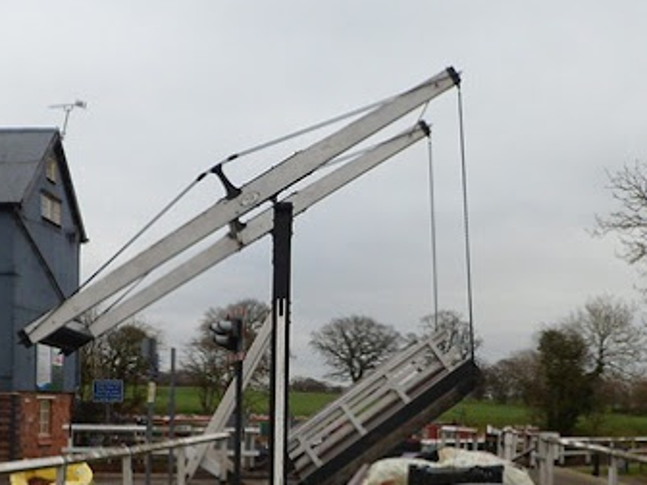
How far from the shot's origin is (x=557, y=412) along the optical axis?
3644 centimetres

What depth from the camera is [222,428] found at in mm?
19173

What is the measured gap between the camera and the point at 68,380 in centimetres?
2754

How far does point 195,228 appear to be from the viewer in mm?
17148

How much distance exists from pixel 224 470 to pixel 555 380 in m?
20.8

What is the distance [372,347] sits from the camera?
180ft

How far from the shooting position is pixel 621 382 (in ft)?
142

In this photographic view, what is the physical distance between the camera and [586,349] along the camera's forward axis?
37631mm

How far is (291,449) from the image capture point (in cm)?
1765

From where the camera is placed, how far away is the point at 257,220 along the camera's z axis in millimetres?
17572

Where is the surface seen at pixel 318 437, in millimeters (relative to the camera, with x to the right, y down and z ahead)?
(-76, 3135, 17716)

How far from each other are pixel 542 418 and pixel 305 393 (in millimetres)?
28581

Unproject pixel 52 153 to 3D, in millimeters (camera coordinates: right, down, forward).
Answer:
(-6525, -2129, 27150)

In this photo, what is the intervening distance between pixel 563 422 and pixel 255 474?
18687 millimetres

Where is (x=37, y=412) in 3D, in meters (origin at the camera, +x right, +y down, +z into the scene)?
(-6.60, 3.92, 25.31)
